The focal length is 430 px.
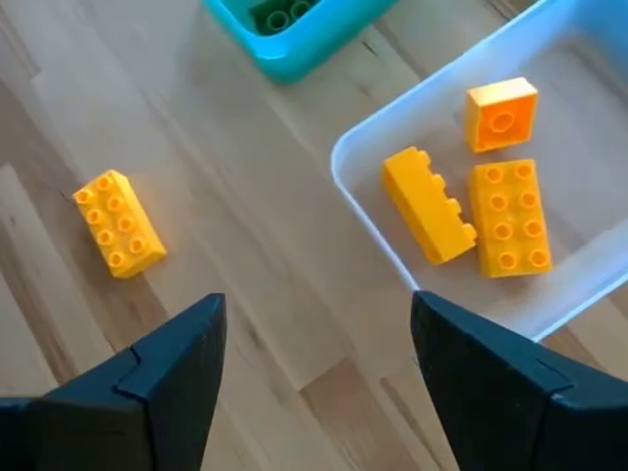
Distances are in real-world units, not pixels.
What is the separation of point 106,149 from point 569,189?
11.92 inches

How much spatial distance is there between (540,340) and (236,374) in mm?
181

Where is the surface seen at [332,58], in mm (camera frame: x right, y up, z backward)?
(12, 120, -290)

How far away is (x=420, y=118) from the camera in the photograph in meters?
0.277

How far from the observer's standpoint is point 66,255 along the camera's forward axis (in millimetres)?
281

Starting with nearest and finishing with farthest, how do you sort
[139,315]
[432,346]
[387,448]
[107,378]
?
1. [107,378]
2. [432,346]
3. [387,448]
4. [139,315]

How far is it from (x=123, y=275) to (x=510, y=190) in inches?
9.37

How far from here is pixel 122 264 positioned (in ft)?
0.839

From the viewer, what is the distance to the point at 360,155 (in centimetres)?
27.7

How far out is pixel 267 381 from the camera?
10.18 inches

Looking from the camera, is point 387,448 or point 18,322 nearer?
point 387,448

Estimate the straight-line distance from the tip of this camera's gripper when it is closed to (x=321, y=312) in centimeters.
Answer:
15.6

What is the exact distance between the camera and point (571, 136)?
0.880 feet

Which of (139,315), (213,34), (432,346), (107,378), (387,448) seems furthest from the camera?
(213,34)

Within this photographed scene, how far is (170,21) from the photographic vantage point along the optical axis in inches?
11.96

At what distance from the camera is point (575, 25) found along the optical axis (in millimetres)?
273

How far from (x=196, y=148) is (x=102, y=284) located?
0.112m

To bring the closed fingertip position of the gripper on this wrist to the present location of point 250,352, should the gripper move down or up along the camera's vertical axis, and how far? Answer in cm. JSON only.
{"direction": "down", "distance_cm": 5.4}

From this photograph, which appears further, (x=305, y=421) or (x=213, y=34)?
(x=213, y=34)

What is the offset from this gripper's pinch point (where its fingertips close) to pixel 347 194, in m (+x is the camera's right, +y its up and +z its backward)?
(0.018, 0.045, -0.161)

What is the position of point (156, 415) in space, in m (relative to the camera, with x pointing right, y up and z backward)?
(-0.023, -0.026, -0.060)

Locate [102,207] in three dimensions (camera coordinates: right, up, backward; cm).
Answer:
(-13.6, 1.8, -26.3)

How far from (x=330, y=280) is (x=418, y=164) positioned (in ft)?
0.284

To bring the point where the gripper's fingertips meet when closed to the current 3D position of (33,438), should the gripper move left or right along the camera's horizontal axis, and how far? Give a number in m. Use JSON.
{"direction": "left", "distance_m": 0.027}

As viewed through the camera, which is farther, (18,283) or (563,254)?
(18,283)

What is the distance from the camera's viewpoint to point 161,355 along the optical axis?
2.74 inches

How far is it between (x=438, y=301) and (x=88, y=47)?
325mm
